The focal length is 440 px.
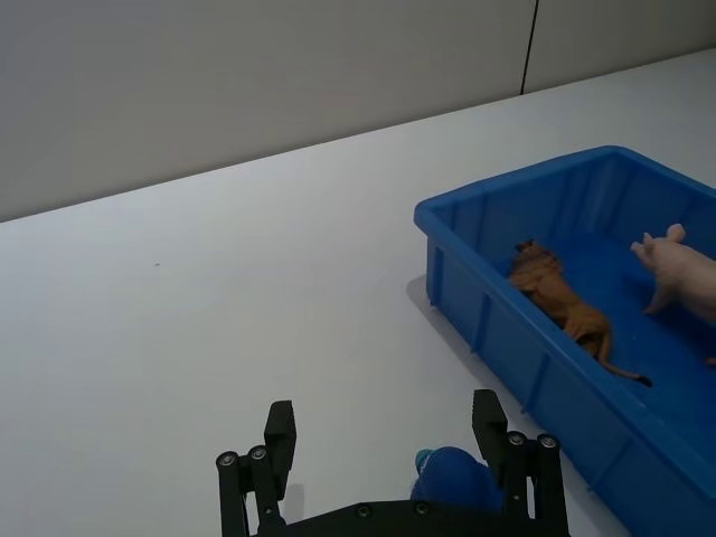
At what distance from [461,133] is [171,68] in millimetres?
304

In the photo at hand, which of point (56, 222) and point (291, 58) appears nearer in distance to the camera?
point (56, 222)

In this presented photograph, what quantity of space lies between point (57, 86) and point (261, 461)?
372mm

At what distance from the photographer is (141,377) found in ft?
0.855

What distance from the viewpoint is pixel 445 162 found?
0.449 meters

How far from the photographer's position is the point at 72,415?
0.794 feet

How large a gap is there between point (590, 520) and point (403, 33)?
465 mm

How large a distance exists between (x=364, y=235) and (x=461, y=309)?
0.399 feet

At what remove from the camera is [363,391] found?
0.256 m

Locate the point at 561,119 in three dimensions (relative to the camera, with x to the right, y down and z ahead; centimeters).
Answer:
(24.0, -17.1, 52.3)

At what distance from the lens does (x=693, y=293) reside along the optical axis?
247 mm

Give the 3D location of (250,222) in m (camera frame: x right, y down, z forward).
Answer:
(-0.093, -0.034, 0.375)

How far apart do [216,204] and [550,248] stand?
0.933 feet

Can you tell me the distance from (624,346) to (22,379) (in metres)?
0.362

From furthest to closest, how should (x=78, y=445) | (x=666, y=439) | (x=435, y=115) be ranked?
(x=435, y=115), (x=78, y=445), (x=666, y=439)

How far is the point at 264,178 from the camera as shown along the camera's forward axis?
429 millimetres

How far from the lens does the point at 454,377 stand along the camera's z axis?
0.262 m

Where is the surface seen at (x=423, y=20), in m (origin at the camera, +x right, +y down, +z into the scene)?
(0.069, -0.265, 0.480)

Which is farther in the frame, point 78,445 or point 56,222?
point 56,222

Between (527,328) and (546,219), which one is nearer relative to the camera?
(527,328)

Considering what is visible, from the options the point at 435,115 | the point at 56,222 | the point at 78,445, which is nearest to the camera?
the point at 78,445

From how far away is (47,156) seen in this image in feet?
1.271

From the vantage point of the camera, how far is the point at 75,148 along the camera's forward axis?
39.5 centimetres
